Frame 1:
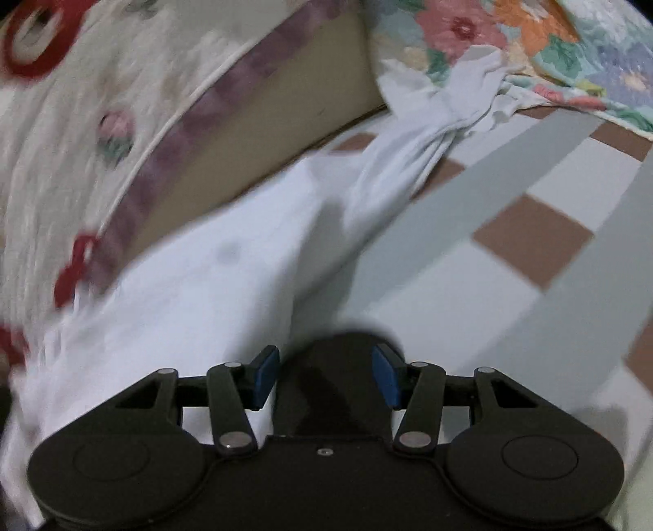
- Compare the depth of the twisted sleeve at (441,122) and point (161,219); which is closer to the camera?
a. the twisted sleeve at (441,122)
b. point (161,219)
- a
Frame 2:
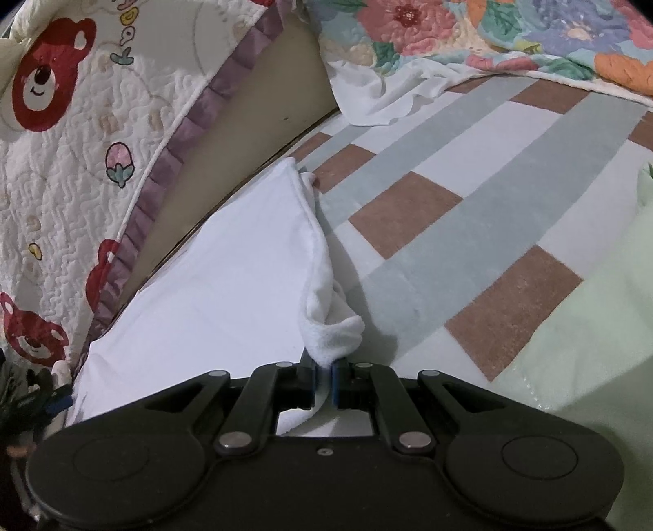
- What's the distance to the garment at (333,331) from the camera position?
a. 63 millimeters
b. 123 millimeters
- b
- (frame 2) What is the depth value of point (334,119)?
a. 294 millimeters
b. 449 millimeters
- b
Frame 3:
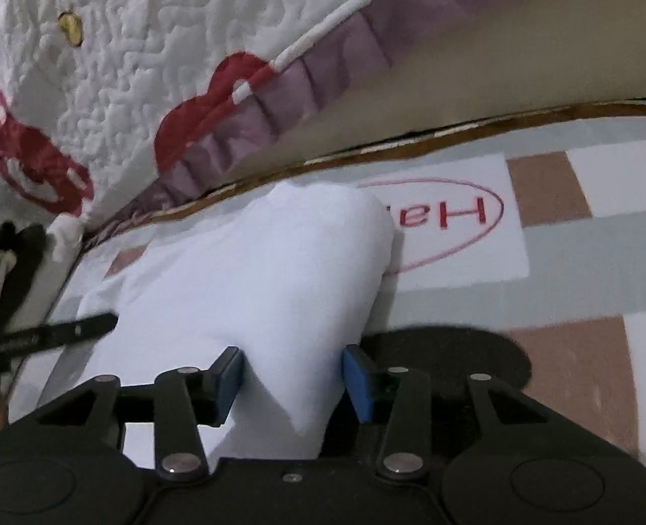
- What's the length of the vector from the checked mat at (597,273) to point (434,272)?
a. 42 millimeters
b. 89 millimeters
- b
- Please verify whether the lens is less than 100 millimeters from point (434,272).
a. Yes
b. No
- b
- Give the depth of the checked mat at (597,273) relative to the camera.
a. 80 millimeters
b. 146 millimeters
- b
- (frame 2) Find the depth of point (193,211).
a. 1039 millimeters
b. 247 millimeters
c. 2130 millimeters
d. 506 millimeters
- d
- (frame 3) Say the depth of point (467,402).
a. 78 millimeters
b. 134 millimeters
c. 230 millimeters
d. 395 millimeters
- a
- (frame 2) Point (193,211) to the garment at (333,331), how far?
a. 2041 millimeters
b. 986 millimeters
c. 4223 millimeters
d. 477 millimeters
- d
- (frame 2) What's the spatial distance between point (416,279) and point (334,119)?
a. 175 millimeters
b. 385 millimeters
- b
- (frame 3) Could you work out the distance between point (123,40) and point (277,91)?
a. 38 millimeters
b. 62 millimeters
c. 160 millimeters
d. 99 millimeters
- c
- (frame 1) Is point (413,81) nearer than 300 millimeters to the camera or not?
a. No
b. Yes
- a
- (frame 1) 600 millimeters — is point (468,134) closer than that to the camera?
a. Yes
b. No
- a
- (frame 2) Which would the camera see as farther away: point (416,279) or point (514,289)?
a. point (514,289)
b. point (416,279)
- b
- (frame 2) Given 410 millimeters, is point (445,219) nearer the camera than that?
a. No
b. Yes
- b
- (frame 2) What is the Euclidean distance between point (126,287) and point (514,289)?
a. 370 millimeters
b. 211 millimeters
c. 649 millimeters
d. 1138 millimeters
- c
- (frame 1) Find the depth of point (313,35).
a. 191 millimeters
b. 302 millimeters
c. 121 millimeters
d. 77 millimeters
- b
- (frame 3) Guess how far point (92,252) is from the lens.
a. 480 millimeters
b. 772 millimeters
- a
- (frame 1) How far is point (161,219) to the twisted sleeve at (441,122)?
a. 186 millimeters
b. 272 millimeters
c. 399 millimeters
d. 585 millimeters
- c
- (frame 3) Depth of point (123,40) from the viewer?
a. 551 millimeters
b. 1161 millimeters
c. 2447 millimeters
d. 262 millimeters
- d
